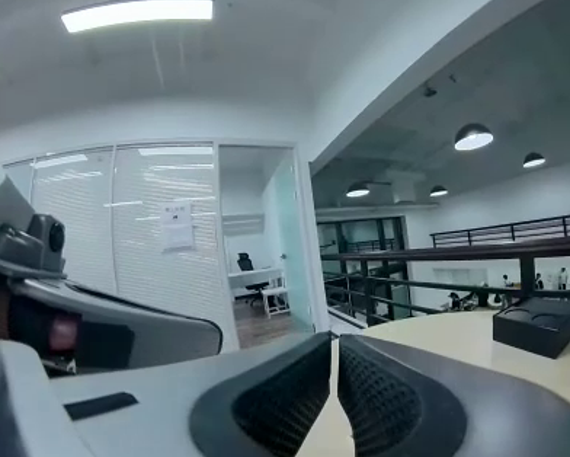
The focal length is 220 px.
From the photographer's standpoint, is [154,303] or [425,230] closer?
[154,303]

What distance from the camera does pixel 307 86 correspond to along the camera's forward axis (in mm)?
2551

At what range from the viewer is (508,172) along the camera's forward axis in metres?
3.56

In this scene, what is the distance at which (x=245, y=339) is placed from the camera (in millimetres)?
2632

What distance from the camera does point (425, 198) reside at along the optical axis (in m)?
5.76

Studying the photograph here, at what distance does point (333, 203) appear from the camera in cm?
527.8

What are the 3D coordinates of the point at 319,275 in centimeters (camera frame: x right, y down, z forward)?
(36.7, 52.5, 237.7)

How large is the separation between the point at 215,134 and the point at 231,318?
6.269 feet

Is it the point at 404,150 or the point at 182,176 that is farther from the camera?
the point at 404,150

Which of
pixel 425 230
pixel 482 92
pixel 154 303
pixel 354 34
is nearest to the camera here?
pixel 354 34

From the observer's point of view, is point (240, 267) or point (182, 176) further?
point (240, 267)

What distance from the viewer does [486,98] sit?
245.2 centimetres

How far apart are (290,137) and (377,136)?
8.150ft

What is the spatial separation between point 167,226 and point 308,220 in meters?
1.45

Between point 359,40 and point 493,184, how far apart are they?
5.44 metres

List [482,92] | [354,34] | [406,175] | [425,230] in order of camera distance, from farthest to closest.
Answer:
[425,230]
[406,175]
[482,92]
[354,34]

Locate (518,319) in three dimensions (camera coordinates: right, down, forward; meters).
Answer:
(0.575, 0.239, 0.333)

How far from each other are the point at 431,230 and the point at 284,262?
5.66m

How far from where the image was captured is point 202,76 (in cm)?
233.1

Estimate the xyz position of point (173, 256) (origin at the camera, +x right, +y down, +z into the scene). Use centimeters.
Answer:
(-108.9, 26.9, 211.2)

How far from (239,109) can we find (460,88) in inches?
131.06

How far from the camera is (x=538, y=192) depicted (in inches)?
117.05

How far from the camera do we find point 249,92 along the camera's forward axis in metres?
2.44
